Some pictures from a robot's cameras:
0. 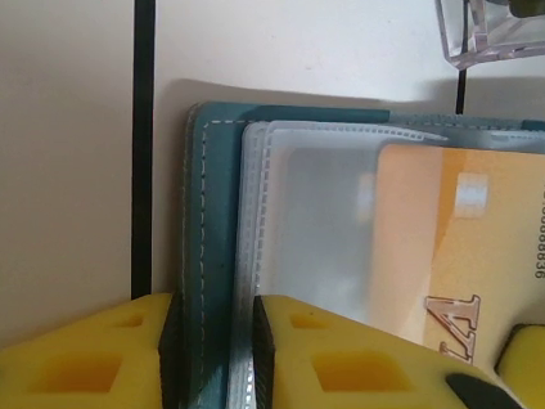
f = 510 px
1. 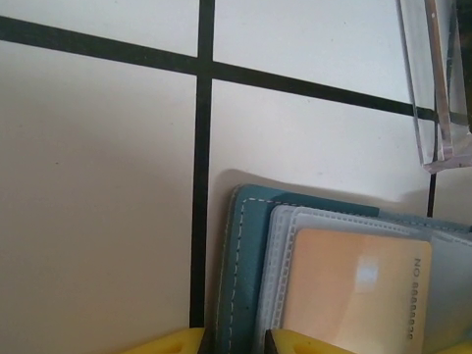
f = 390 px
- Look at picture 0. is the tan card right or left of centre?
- right
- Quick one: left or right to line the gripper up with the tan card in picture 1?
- right
